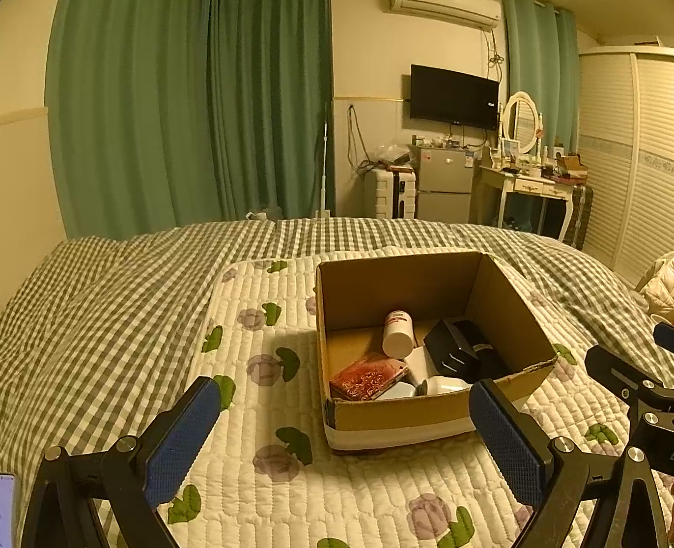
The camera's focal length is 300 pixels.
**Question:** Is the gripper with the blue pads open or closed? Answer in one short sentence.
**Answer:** The gripper is open.

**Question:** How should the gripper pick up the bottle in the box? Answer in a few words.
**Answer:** Grip its sides gently and lift straight up.

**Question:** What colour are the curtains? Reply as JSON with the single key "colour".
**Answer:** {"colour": "green"}

**Question:** From this vantage point, how far off is the pink patterned case located at (369, 376)? Report lengths in m. Return JSON.
**Answer:** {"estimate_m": 0.312}

